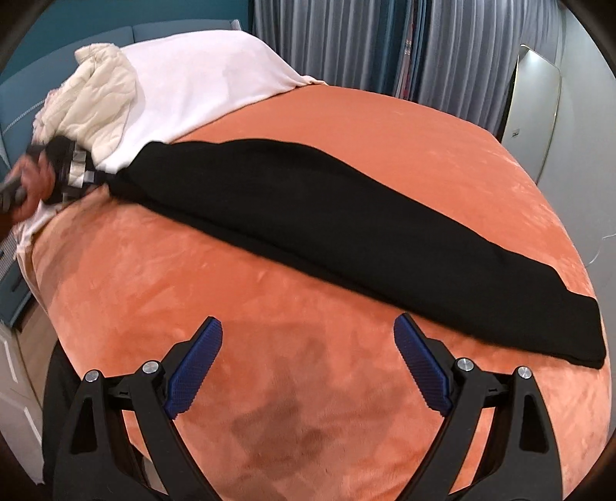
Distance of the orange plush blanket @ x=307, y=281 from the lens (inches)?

8.8 in

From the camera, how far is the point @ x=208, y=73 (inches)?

25.1 in

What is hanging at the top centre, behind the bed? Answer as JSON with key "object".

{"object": "curtains"}

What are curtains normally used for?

Covering windows and blocking light

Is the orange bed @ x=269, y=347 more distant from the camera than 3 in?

yes

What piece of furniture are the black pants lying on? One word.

Bed

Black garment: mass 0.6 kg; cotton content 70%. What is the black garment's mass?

0.6 kg

